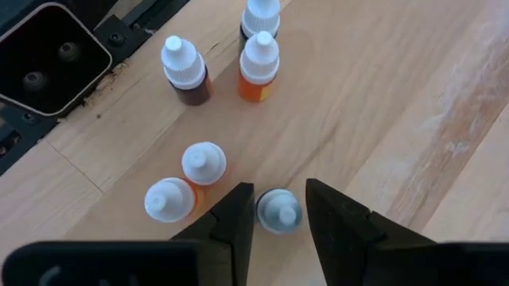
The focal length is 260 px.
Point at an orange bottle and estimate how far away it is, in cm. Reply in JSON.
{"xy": [260, 52], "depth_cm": 10.3}
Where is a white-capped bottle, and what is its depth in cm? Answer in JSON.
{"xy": [260, 19], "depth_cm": 10.9}
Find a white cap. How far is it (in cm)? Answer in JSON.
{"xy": [203, 158], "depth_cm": 9.4}
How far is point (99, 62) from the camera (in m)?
0.12
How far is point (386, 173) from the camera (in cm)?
14.1
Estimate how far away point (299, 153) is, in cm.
13.9
